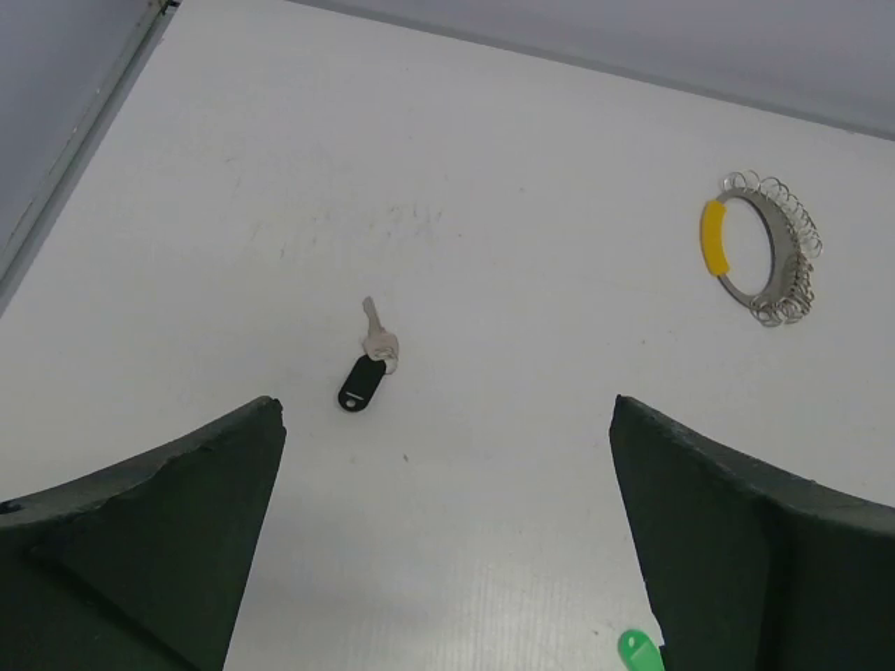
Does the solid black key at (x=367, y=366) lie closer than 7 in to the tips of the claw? No
